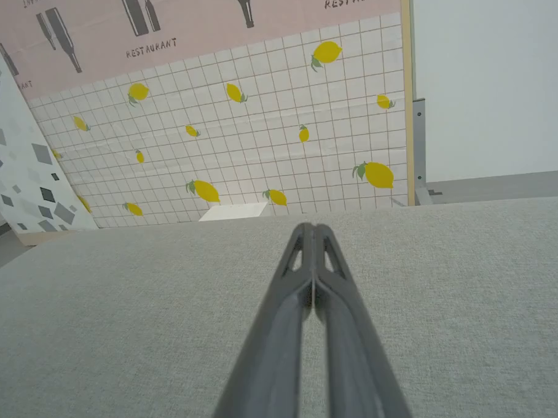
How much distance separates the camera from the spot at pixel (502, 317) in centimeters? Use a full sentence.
The distance from the camera to the spot at pixel (502, 317) comes out to 21.5 cm.

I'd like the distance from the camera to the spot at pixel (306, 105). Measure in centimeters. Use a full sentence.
Seen from the camera, the spot at pixel (306, 105) lies at a depth of 84.1 cm.

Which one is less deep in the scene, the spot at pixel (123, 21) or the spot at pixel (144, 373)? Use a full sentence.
For the spot at pixel (123, 21) versus the spot at pixel (144, 373), closer to the camera is the spot at pixel (144, 373).

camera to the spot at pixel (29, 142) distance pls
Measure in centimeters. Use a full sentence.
The camera sees the spot at pixel (29, 142) at a depth of 117.9 cm.

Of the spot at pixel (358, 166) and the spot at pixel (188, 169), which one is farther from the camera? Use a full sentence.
Given the spot at pixel (188, 169) and the spot at pixel (358, 166), the farther one from the lens is the spot at pixel (188, 169).

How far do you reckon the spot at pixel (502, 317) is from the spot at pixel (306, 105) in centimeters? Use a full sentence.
The direct distance between the spot at pixel (502, 317) and the spot at pixel (306, 105) works out to 73.2 cm.

